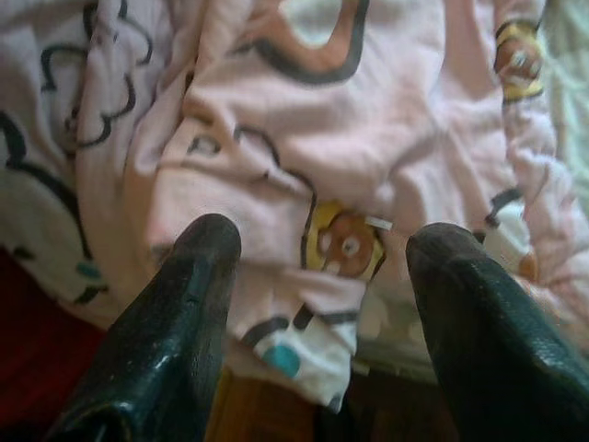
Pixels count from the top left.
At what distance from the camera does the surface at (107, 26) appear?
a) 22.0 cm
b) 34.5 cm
a

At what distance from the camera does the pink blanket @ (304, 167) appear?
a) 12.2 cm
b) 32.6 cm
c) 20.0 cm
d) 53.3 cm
c

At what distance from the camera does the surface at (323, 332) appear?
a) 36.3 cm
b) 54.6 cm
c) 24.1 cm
c

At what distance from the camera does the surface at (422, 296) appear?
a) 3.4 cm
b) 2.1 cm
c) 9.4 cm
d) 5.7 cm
c

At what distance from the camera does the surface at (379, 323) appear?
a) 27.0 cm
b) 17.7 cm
a

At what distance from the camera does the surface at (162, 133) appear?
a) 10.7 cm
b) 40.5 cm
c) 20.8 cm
c

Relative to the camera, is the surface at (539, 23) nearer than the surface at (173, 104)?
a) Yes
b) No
b

